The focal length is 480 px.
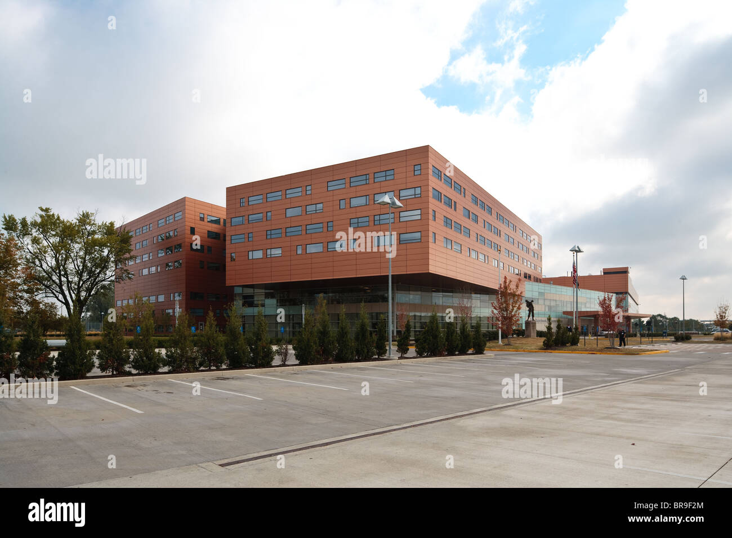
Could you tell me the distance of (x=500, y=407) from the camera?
1188 cm

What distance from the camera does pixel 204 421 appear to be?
9914 millimetres

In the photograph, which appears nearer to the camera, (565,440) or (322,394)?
(565,440)

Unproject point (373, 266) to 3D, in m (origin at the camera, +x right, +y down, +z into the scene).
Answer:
(0.75, -0.27, 50.41)

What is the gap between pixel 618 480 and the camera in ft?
18.9

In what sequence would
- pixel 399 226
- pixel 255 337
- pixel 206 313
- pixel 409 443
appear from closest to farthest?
pixel 409 443 < pixel 255 337 < pixel 399 226 < pixel 206 313

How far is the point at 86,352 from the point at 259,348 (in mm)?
7263

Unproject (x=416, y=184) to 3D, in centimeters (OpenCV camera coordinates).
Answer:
(526, -878, 4959)

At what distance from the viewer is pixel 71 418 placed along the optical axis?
33.4ft

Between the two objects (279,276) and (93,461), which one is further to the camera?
(279,276)

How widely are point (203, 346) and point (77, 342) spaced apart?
16.6ft

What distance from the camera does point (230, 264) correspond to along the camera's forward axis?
6288cm

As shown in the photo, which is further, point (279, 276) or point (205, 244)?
point (205, 244)

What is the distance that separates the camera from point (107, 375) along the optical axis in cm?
1769

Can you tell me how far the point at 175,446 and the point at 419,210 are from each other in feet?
141

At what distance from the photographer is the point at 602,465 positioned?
21.2ft

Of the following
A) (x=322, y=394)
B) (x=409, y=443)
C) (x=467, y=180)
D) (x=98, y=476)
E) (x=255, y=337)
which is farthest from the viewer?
(x=467, y=180)

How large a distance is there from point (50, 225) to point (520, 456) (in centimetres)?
5857

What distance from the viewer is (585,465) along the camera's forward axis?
648cm

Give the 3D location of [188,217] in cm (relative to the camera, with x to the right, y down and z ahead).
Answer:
(-2838, -823, 7594)

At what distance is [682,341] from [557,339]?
34.7m

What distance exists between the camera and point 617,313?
4434 centimetres

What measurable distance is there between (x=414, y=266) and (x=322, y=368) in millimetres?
26693
